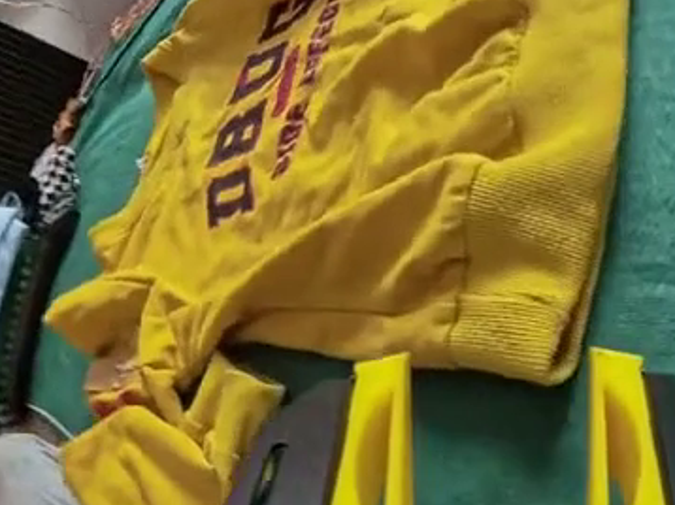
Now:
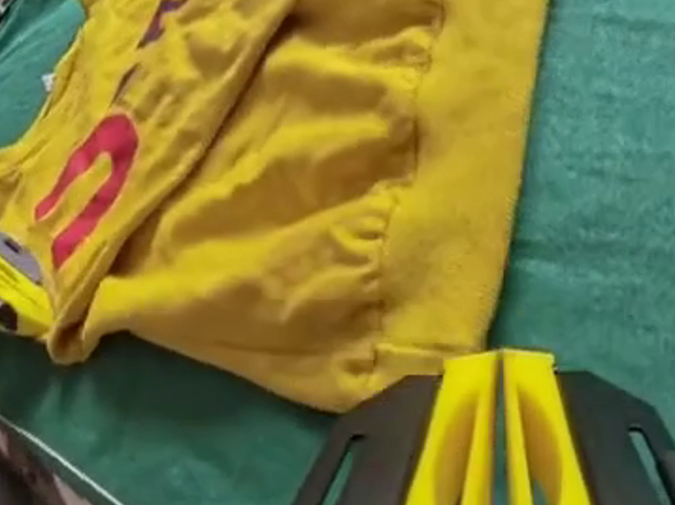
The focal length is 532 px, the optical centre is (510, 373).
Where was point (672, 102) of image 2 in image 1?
out of view
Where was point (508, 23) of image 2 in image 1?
[594, 39]
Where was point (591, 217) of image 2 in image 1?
out of view
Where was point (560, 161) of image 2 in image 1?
out of view
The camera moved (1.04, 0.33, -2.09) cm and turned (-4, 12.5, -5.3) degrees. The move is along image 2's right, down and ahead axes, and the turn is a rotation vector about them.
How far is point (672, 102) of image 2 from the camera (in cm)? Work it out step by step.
In image 1: out of view, so can't triangulate
Estimated depth ~ 28.1 cm
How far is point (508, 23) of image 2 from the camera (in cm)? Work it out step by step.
In image 1: (594, 39)
Lens distortion: too large to triangulate
Estimated depth ~ 29.4 cm
